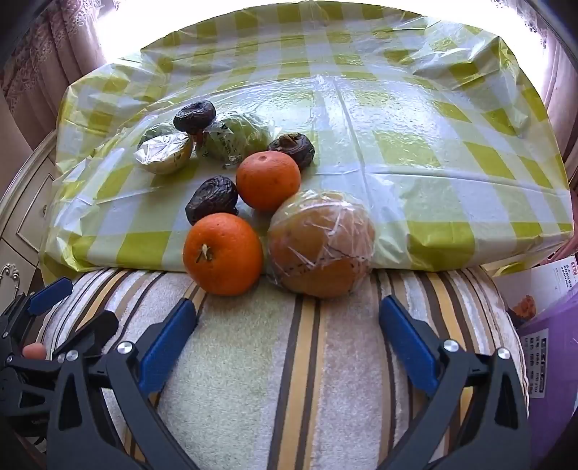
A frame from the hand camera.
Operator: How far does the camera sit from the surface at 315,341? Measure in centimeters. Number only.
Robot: 9.7
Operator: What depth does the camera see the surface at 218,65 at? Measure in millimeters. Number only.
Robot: 395
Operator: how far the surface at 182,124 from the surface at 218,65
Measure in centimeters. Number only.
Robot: 39.2
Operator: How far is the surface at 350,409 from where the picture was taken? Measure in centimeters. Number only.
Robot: 6.9
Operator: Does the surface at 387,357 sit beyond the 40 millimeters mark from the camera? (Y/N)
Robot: Y
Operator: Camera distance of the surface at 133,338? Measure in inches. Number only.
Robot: 3.8
